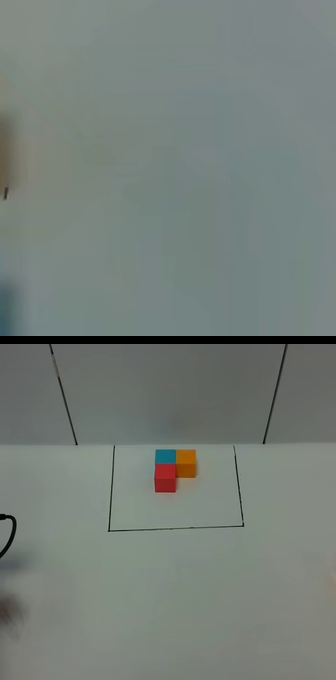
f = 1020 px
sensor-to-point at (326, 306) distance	413mm
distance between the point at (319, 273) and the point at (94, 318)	95mm
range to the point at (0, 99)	465mm
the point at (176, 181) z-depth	445mm
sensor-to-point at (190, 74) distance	487mm
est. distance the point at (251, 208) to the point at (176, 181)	34mm
